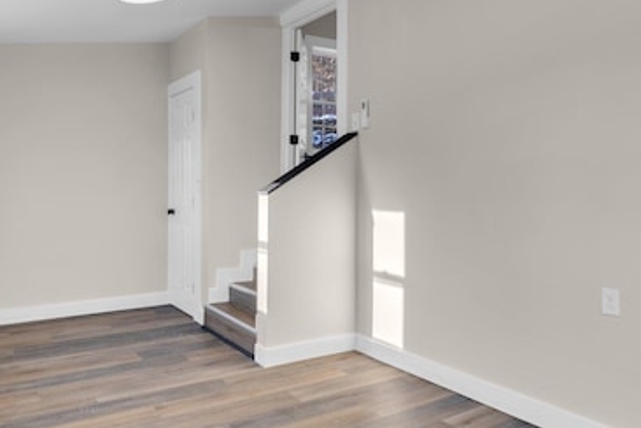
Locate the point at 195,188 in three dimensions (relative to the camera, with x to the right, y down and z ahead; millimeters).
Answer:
(-1038, -211, 4608)

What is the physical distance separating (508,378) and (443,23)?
72.1 inches

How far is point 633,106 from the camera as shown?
92.6 inches

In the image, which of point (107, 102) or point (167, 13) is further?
point (107, 102)

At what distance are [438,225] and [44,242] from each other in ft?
10.7

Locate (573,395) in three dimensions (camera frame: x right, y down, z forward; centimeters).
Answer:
(108, 78, 262)

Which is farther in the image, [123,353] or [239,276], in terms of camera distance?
[239,276]

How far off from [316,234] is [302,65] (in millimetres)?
1638

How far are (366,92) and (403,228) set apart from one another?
0.90m

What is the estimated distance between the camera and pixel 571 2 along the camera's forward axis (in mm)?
2520

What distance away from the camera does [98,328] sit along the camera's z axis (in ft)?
14.2

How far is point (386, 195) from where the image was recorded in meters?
3.53

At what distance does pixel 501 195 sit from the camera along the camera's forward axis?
2.85 meters

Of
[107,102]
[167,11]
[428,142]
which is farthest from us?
[107,102]

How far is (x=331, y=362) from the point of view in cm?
362

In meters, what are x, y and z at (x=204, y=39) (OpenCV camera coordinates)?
(-0.92, -1.37, 4.35)

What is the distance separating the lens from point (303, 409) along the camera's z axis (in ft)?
9.57

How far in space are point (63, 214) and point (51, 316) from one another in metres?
0.85

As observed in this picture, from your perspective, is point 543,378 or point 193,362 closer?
point 543,378

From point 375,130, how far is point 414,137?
0.34 m

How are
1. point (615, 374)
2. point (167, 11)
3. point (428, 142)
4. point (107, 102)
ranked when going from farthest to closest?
point (107, 102) > point (167, 11) > point (428, 142) > point (615, 374)

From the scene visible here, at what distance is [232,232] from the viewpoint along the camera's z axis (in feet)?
14.9

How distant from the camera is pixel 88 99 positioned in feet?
15.3
